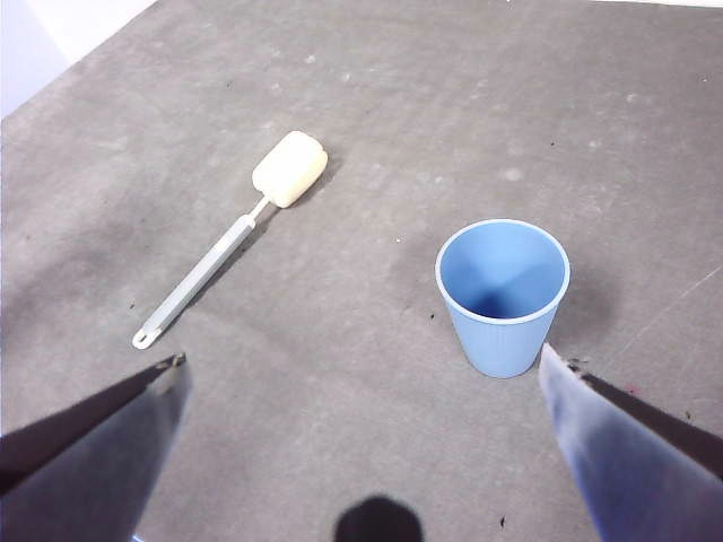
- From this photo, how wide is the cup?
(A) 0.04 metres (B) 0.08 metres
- B
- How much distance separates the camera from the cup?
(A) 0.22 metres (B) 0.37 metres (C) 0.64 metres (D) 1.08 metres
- B
